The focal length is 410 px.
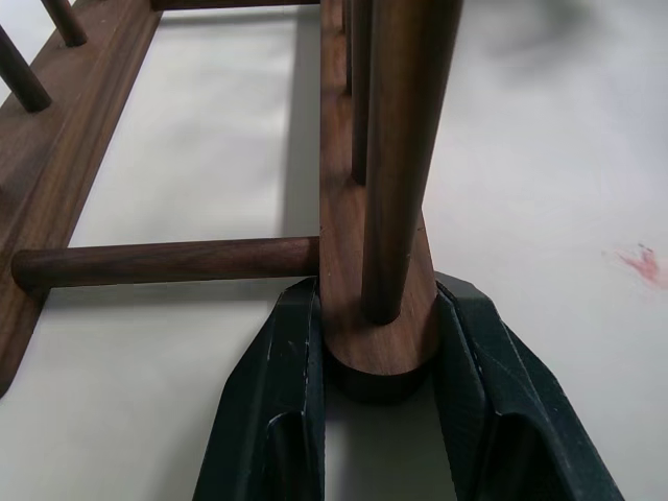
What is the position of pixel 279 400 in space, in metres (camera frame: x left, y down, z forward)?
(0.008, 0.022, 0.062)

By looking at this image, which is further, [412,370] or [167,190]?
[167,190]

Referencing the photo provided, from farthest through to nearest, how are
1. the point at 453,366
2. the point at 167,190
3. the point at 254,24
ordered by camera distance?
the point at 254,24 > the point at 167,190 > the point at 453,366

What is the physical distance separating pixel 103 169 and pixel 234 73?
68 millimetres

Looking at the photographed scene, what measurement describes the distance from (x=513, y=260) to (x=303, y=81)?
4.35 inches

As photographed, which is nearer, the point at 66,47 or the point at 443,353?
the point at 443,353

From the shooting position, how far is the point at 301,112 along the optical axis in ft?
0.516

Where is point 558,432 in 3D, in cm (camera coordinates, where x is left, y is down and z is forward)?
(-3.2, 2.6, 5.8)

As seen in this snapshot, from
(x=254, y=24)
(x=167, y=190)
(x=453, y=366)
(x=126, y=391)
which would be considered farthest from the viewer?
(x=254, y=24)

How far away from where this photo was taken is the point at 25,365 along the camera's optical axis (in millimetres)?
102

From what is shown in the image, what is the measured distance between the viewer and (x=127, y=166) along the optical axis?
14.6 cm

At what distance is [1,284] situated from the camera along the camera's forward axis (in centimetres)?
9.6

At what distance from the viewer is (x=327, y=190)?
104 millimetres

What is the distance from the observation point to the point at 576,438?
0.057 m

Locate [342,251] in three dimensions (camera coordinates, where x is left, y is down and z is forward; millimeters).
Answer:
(-2, 0, 92)

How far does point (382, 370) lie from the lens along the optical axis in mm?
75

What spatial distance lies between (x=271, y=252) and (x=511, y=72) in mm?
134

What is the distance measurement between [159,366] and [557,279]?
0.346ft

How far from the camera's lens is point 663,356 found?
0.321 ft

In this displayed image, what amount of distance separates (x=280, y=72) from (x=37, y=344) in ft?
0.436

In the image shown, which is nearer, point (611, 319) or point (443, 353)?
point (443, 353)

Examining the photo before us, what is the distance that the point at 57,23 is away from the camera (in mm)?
147

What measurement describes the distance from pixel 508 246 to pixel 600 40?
0.134 meters
